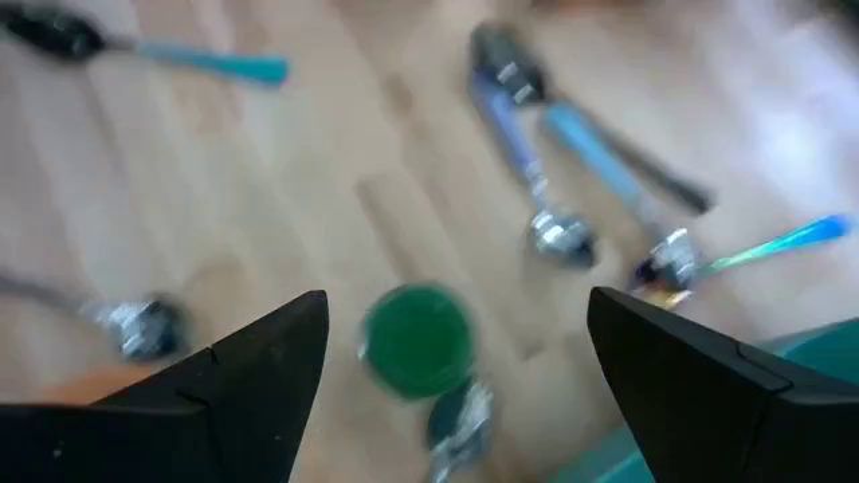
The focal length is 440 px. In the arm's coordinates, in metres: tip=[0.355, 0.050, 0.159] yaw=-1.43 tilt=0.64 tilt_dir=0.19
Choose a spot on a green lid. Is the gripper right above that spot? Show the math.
Green lid: at (419, 340)
Going straight down, the gripper lands at: (461, 330)
Error right in the picture ≈ -0.017 m
Error up in the picture ≈ -0.003 m
Picture right, in the arm's axes = (cos(yaw), sin(yaw)) = (cos(-1.43), sin(-1.43)) = (0.140, -0.990)
Picture up, in the arm's axes = (-sin(yaw), cos(yaw)) = (0.990, 0.140)
Move = error right × picture right + error up × picture up = -0.017 × (0.140, -0.990) + (-0.003) × (0.990, 0.140) = (-0.005, 0.016) m
New position = tip + move = (0.355, 0.050) + (-0.005, 0.016) = (0.350, 0.066) m
Length of the move = √((-0.005)² + 0.016²) = 0.017 m
Lined up (within 0.02 m)? 0.017 < 0.02, so yes
